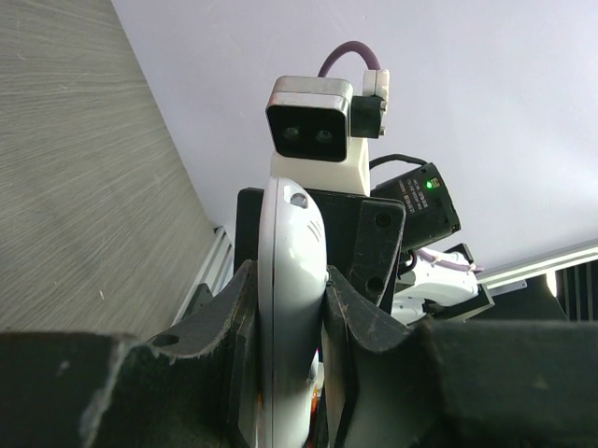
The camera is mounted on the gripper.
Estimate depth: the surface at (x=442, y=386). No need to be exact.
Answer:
about 0.03 m
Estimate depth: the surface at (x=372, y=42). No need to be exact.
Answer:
about 0.62 m
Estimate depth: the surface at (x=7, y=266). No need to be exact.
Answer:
about 0.26 m
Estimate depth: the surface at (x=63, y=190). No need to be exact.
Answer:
about 0.34 m
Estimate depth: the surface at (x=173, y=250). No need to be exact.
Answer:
about 0.52 m
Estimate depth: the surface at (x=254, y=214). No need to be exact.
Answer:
about 0.19 m
